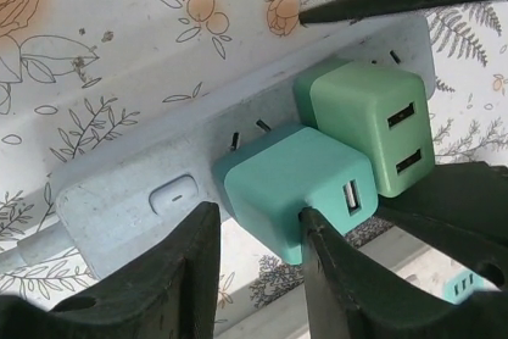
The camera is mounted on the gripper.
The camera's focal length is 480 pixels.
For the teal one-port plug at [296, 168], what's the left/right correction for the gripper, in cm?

Right by 1.2 cm

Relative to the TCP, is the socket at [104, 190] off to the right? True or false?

False

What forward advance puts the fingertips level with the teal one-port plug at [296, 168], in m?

About 0.016 m

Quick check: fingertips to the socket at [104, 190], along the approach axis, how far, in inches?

About 0.5 in

